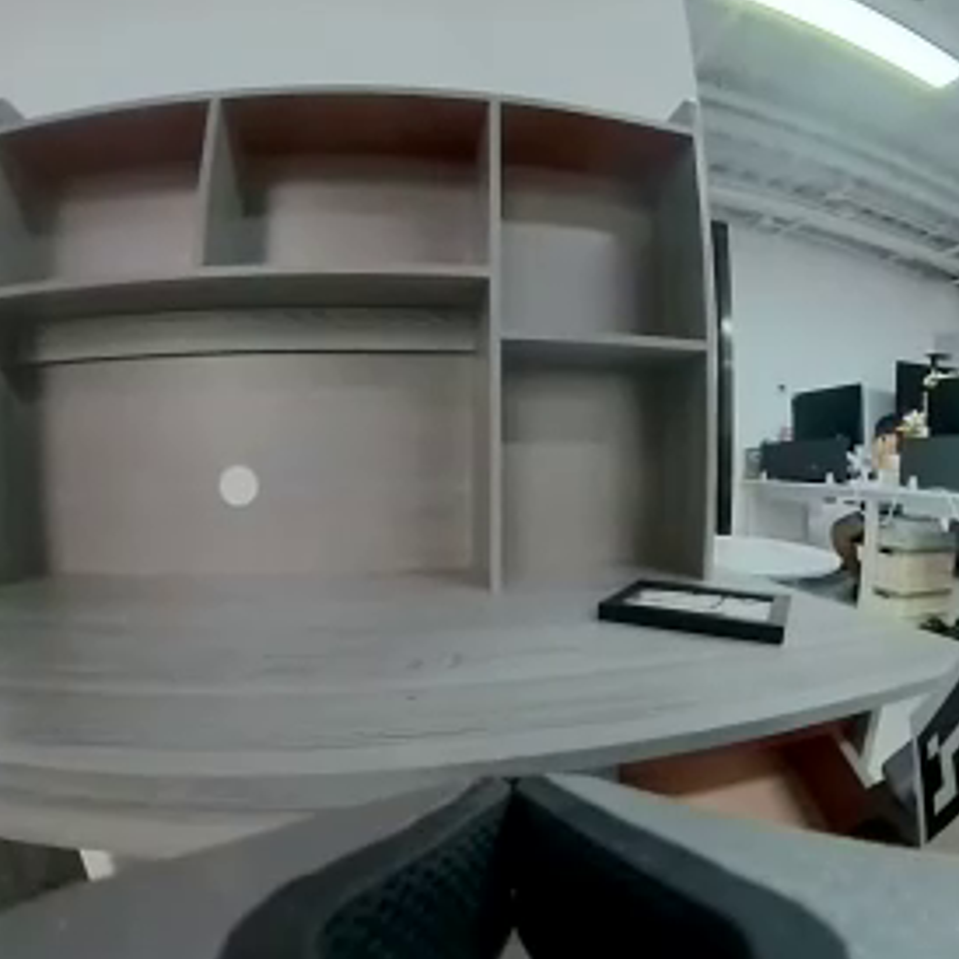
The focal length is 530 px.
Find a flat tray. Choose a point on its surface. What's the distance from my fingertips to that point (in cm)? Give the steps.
Where the fingertips would meet: at (537, 765), depth ≈ 11.0 cm
Flat tray: at (694, 614), depth ≈ 41.8 cm
Ahead = object depth − fingertip depth = 41.8 − 11.0 = 30.8 cm
Right of the fingertips ≈ 15.0 cm
Down from the fingertips ≈ 2.3 cm
Distance = √(ahead² + right² + down²) = √(30.8² + 15.0² + 2.3²) = 34.3 cm
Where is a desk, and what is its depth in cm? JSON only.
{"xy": [253, 663], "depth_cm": 34.6}
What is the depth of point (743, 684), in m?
0.304
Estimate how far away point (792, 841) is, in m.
0.074
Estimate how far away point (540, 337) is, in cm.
54.4
